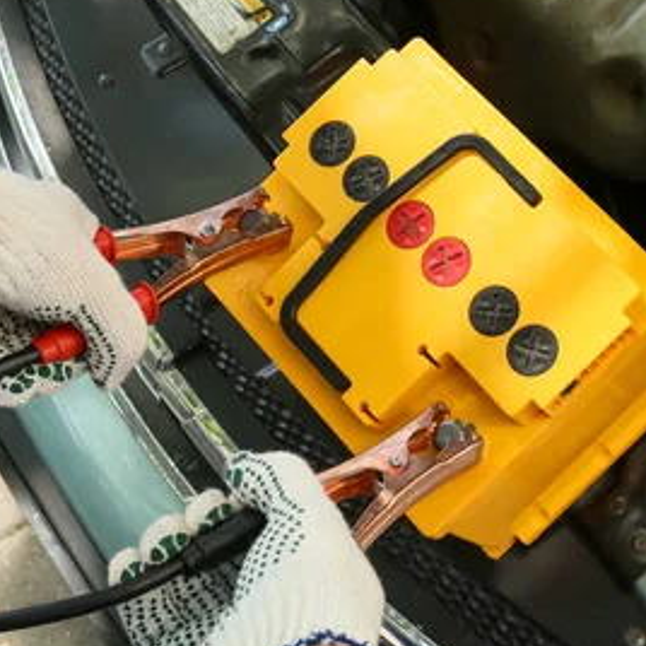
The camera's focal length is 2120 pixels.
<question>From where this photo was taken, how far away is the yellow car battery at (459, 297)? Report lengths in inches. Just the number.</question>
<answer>43.0</answer>
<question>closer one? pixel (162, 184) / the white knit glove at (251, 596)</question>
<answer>white knit glove at (251, 596)</answer>
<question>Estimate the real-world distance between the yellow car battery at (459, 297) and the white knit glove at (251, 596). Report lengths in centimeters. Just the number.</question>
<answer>20.1</answer>
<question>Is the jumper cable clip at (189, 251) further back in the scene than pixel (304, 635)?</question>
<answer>yes</answer>
